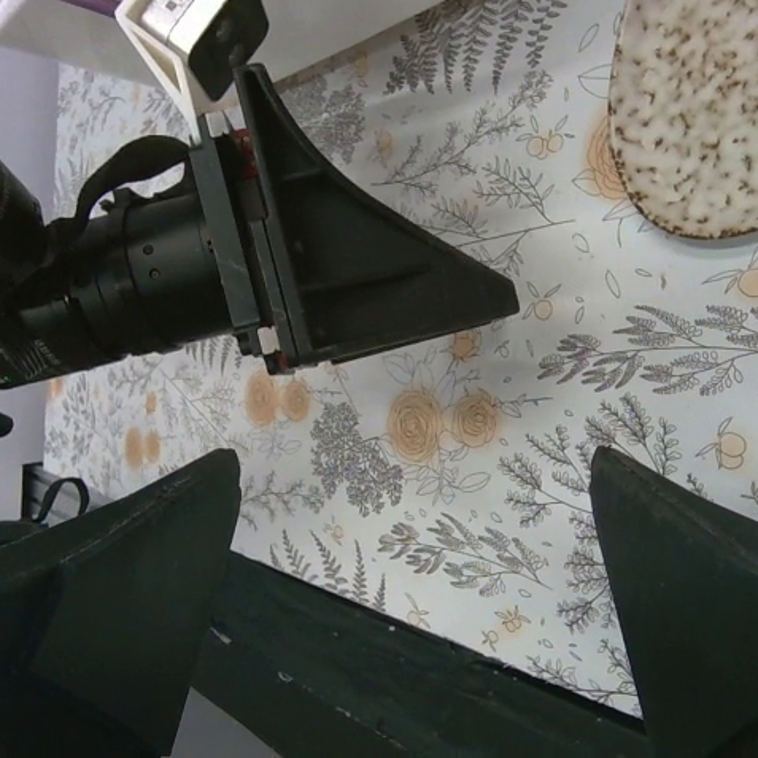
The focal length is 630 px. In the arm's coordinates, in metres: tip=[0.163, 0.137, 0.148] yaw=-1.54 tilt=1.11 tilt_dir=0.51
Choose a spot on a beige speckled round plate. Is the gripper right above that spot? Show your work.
Beige speckled round plate: at (754, 102)
Going straight down, the gripper lands at: (654, 442)
Offset right in the picture ≈ 0.042 m
Offset up in the picture ≈ 0.123 m
Picture right, in the arm's axes = (cos(yaw), sin(yaw)) = (cos(-1.54), sin(-1.54)) = (0.031, -1.000)
Picture up, in the arm's axes = (-sin(yaw), cos(yaw)) = (1.000, 0.031)
Move = offset right × picture right + offset up × picture up = 0.042 × (0.031, -1.000) + 0.123 × (1.000, 0.031) = (0.124, -0.038) m
Target = tip + move = (0.163, 0.137) + (0.124, -0.038) = (0.287, 0.099) m
Length of the move = √(0.124² + (-0.038)²) = 0.130 m
Lined up (within 0.02 m)? 0.130 ≥ 0.02, so no
